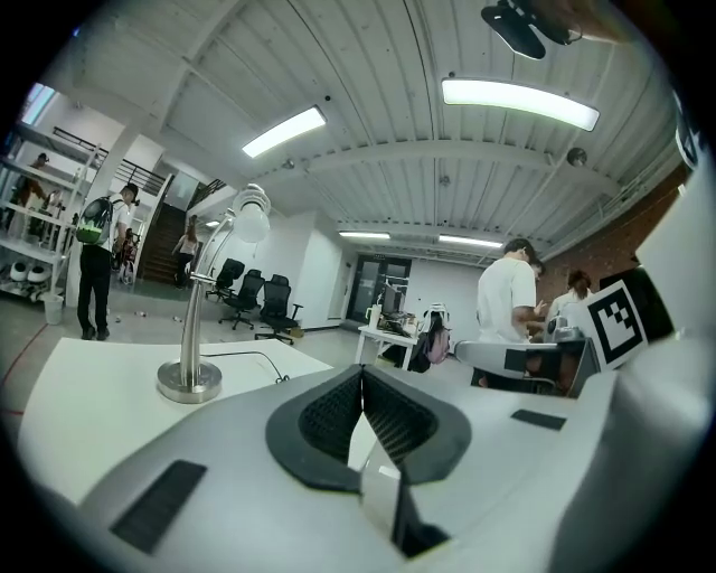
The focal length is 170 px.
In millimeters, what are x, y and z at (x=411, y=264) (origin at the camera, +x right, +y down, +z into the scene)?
(1524, -667, 4817)

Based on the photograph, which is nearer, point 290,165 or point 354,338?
point 290,165

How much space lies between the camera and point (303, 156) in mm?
2015

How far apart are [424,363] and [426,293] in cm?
308.9

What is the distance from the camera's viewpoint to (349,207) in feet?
10.909

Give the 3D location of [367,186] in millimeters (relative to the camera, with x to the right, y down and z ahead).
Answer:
(135, -1660, 2528)

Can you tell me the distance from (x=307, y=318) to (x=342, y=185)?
2.892 m

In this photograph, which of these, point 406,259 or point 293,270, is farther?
point 406,259

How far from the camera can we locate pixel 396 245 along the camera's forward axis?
4353 millimetres

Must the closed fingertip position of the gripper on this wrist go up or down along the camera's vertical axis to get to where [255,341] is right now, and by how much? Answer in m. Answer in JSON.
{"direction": "down", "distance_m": 0.181}

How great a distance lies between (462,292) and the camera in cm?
418.4

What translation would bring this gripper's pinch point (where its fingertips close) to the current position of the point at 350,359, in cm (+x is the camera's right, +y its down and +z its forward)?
(-15.9, 123.1, 273.7)

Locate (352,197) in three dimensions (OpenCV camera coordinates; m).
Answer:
(-0.118, -1.680, 2.934)

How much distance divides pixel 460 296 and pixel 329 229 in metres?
3.861

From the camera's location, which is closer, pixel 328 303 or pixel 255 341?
pixel 255 341

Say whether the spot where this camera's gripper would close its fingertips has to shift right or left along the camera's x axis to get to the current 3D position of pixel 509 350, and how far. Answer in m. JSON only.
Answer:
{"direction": "right", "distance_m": 0.133}

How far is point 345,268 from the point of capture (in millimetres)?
5061

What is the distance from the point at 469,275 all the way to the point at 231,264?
6.322m

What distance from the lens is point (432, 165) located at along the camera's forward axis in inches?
70.01

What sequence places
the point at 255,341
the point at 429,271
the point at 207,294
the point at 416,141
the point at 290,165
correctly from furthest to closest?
the point at 429,271 → the point at 207,294 → the point at 290,165 → the point at 416,141 → the point at 255,341

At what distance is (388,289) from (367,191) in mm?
1770

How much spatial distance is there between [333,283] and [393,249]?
2022mm

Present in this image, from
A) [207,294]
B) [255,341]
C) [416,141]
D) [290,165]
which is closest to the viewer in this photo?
[255,341]

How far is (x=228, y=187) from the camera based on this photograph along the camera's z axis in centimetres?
314.2

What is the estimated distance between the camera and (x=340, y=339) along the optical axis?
3969 millimetres

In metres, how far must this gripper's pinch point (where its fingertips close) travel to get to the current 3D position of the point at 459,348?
0.122

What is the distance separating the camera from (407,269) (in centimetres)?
482.0
